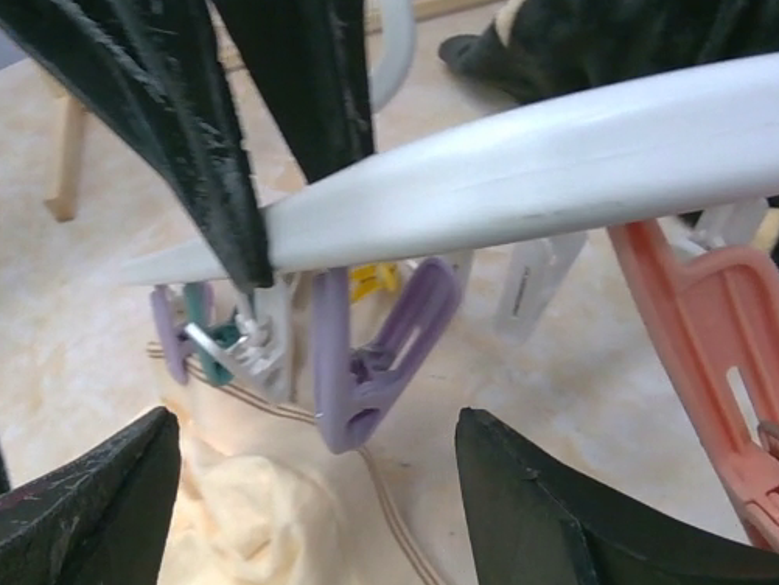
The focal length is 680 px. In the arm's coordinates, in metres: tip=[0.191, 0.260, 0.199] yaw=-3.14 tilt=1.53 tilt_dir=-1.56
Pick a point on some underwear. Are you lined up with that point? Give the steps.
Underwear: at (271, 574)
Going straight down, the gripper lands at: (321, 422)
Gap right in the image ~ -0.048 m
Gap up in the image ~ 0.019 m (measured parallel to the ground, though from here the point appears below the landing spot)
Image right, in the arm's axes = (cos(yaw), sin(yaw)) = (cos(-3.14), sin(-3.14)) = (-1.000, -0.002)
Image up, in the arm's axes = (-sin(yaw), cos(yaw)) = (0.002, -1.000)
Move = gap right * image right + gap up * image up = -0.048 * (-1.000, -0.002) + 0.019 * (0.002, -1.000) = (0.048, -0.019) m
New position = tip + move = (0.191, 0.260) + (0.048, -0.019) = (0.239, 0.241) m
Distance to move = sqrt(0.048**2 + (-0.019)**2) = 0.052 m
Lined up (within 0.02 m)? 0.052 >= 0.02, so no
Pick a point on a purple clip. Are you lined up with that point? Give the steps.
Purple clip: at (380, 349)
Going straight down, the gripper lands at: (321, 422)
Gap right in the image ~ 0.013 m
Gap up in the image ~ 0.021 m
Image right, in the arm's axes = (cos(yaw), sin(yaw)) = (cos(-3.14), sin(-3.14)) = (-1.000, -0.002)
Image up, in the arm's axes = (-sin(yaw), cos(yaw)) = (0.002, -1.000)
Move = gap right * image right + gap up * image up = 0.013 * (-1.000, -0.002) + 0.021 * (0.002, -1.000) = (-0.013, -0.021) m
New position = tip + move = (0.191, 0.260) + (-0.013, -0.021) = (0.178, 0.239) m
Distance to move = sqrt((-0.013)**2 + (-0.021)**2) = 0.025 m
Lined up (within 0.02 m)? 0.025 >= 0.02, so no
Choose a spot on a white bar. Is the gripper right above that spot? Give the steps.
White bar: at (646, 131)
Going straight down, the gripper lands at: (321, 422)
Gap right in the image ~ 0.043 m
Gap up in the image ~ -0.025 m (measured parallel to the ground, though from here the point appears above the landing spot)
Image right, in the arm's axes = (cos(yaw), sin(yaw)) = (cos(-3.14), sin(-3.14)) = (-1.000, -0.002)
Image up, in the arm's axes = (-sin(yaw), cos(yaw)) = (0.002, -1.000)
Move = gap right * image right + gap up * image up = 0.043 * (-1.000, -0.002) + (-0.025) * (0.002, -1.000) = (-0.043, 0.025) m
New position = tip + move = (0.191, 0.260) + (-0.043, 0.025) = (0.148, 0.285) m
Distance to move = sqrt((-0.043)**2 + 0.025**2) = 0.050 m
Lined up (within 0.02 m)? 0.050 >= 0.02, so no
